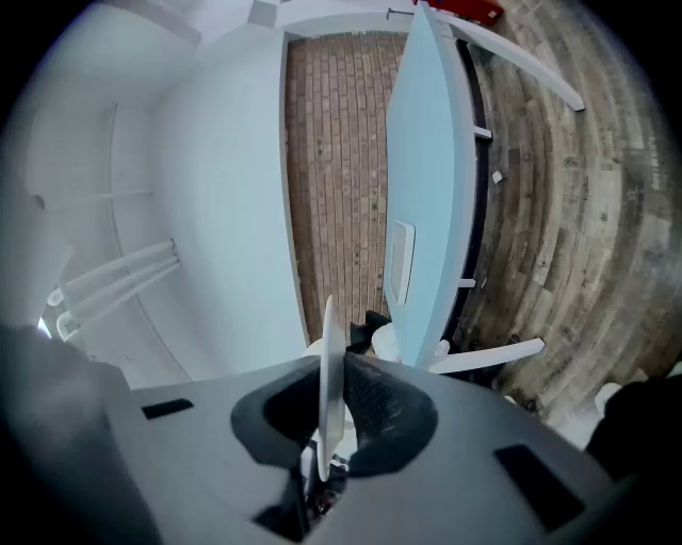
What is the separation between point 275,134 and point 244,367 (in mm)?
2595

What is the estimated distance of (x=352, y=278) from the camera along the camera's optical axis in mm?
1273

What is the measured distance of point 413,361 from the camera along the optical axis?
1.557ft

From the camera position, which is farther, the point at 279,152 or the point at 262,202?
the point at 262,202

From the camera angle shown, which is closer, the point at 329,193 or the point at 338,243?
the point at 329,193

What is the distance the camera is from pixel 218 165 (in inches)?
35.60

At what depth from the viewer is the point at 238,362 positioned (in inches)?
71.77

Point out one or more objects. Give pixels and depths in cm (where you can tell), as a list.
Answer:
- table (425, 192): 39.5 cm
- plate (327, 362)

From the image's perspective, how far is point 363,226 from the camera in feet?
3.616

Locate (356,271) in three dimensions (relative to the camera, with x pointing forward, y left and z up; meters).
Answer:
(1.246, -0.121, 0.027)

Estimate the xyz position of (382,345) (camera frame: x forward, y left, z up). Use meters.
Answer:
(0.946, -0.258, -0.440)

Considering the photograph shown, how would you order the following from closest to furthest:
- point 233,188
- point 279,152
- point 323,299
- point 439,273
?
point 439,273
point 279,152
point 233,188
point 323,299

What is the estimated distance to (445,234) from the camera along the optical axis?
31.0cm

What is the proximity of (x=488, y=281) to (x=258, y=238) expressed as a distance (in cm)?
173.6

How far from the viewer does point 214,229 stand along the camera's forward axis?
111.3 centimetres

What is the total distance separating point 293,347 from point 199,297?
118.5cm

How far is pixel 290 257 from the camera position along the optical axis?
1138 mm

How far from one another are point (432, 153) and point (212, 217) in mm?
1502
